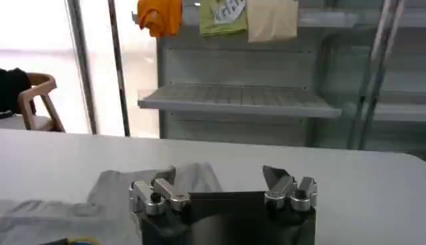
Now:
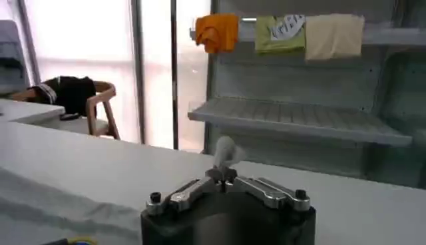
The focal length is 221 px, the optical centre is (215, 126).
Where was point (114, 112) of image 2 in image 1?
[56, 106]
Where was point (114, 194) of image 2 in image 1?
[47, 184]
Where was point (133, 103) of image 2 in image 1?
[79, 95]
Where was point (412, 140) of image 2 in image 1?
[342, 112]
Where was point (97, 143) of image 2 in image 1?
[29, 136]
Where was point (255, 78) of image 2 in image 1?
[206, 63]
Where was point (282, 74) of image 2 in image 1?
[231, 58]
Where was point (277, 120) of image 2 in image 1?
[227, 102]
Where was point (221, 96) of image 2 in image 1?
[172, 83]
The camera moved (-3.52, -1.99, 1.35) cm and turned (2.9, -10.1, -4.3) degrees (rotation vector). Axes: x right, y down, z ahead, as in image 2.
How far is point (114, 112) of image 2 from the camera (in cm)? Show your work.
In image 1: (56, 106)
Lens distortion: small
With the camera's turn undone = (56, 106) rotated by (-2.9, 10.1, 4.3) degrees = (111, 109)
Shift in x = 111 - 114 = -3 px, too small to triangulate
Depth ≈ 201.4 cm
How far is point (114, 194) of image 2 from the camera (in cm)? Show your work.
In image 1: (47, 184)
Lens distortion: small
With the camera's turn undone = (47, 184) rotated by (-2.9, 10.1, 4.3) degrees = (96, 179)
Shift in x = 96 - 114 = -18 px
Pixels from centre = 96 - 215 = -119 px
Depth = (focal length × move right - pixels from centre × move ahead) / shift = (221 × (-3.52) - (-119) × 1.35) / (-18) = (-777.92 - (-160.65)) / (-18) = -617.27 / (-18) = 34.3 cm
